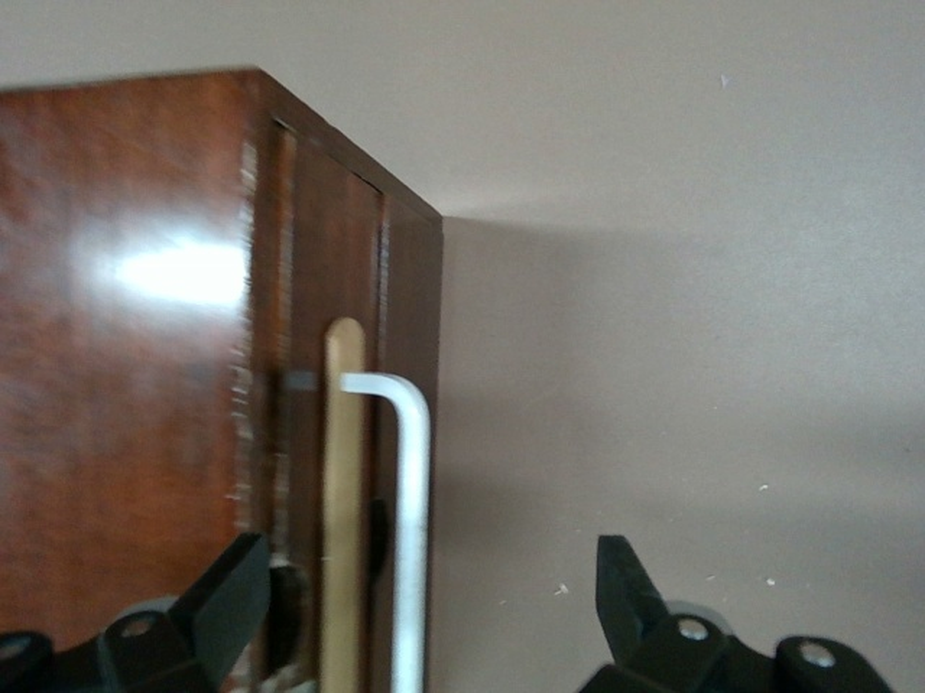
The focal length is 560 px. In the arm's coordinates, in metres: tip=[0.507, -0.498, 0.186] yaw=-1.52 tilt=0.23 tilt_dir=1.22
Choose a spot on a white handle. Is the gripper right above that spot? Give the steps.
White handle: at (399, 390)
Going straight down, the gripper lands at: (517, 450)
Gap right in the image ≈ -0.022 m
Gap up in the image ≈ 0.049 m
Image right, in the arm's axes = (cos(yaw), sin(yaw)) = (cos(-1.52), sin(-1.52)) = (0.051, -0.999)
Image up, in the arm's axes = (-sin(yaw), cos(yaw)) = (0.999, 0.051)
Move = gap right × image right + gap up × image up = -0.022 × (0.051, -0.999) + 0.049 × (0.999, 0.051) = (0.048, 0.024) m
Target = tip + move = (0.507, -0.498) + (0.048, 0.024) = (0.555, -0.474) m
Distance to move = √(0.048² + 0.024²) = 0.054 m
Lined up (within 0.02 m)? 0.054 ≥ 0.02, so no
